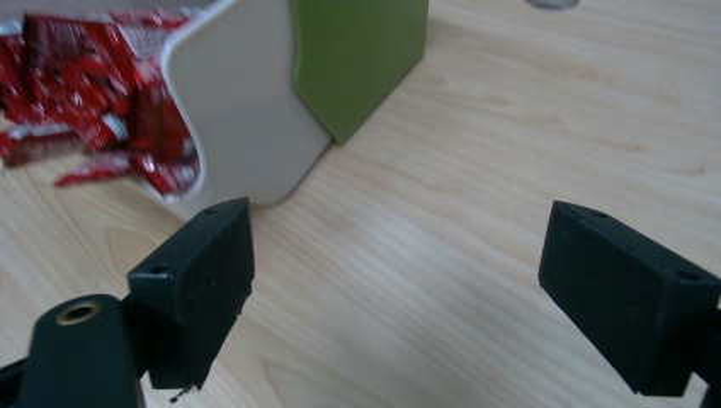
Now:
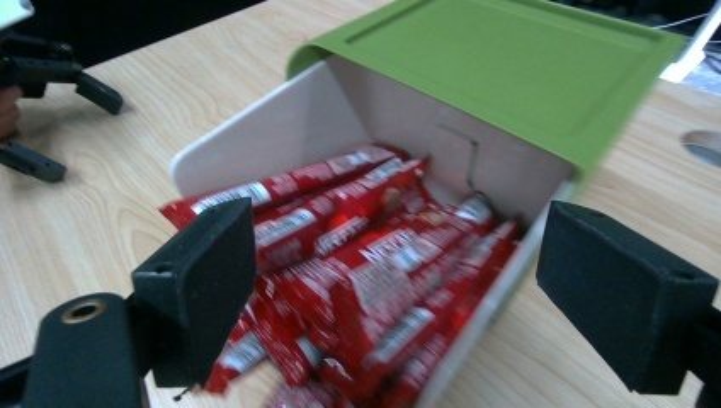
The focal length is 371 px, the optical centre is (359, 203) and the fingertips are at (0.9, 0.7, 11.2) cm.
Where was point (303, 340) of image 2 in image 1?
[108, 116]
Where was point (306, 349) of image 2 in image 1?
[111, 123]
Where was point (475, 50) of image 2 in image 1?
out of view
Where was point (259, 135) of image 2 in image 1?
out of view
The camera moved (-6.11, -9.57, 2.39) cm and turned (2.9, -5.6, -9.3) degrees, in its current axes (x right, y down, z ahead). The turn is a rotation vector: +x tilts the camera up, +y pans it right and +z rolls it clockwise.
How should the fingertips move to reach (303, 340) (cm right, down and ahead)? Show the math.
Match in image 1: (108, 116)
Lens distortion: small
Without the rotation = (108, 116) rotated by (-2.9, 5.6, 9.3) degrees = (175, 106)
Shift in y = 106 - 340 = -234 px
Pixels from centre = 106 - 203 = -97 px
Depth = (focal length · move down - pixels from centre · move ahead) / shift = (371 · (-9.57) - (-97) · 2.39) / (-234) = (-3550.47 - (-231.83)) / (-234) = -3318.64 / (-234) = 14.2 cm
Right of the camera = (x - centre x) · depth / focal length = (303 - 359) · 14.2 / 371 = -2.1 cm
Down from the camera = (y - centre y) · depth / focal length = (340 - 203) · 14.2 / 371 = 5.2 cm
From the fingertips = (right, down, depth) - fingertips = (-2.1, 5.2, 14.2) - (0.9, 0.7, 11.2) = (-3.0, 4.5, 3.0) cm
If I closed now, would that point be between the fingertips? no
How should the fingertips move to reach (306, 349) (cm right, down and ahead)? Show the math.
Match in image 1: (111, 123)
Lens distortion: small
Without the rotation = (111, 123) rotated by (-2.9, 5.6, 9.3) degrees = (176, 113)
Shift in y = 113 - 349 = -236 px
Pixels from centre = 113 - 203 = -90 px
Depth = (focal length · move down - pixels from centre · move ahead) / shift = (371 · (-9.57) - (-90) · 2.39) / (-236) = (-3550.47 - (-215.1)) / (-236) = -3335.37 / (-236) = 14.1 cm
Right of the camera = (x - centre x) · depth / focal length = (306 - 359) · 14.1 / 371 = -2.0 cm
Down from the camera = (y - centre y) · depth / focal length = (349 - 203) · 14.1 / 371 = 5.5 cm
From the fingertips = (right, down, depth) - fingertips = (-2.0, 5.5, 14.1) - (0.9, 0.7, 11.2) = (-2.9, 4.8, 2.9) cm
If I closed now, would that point be between the fingertips? no
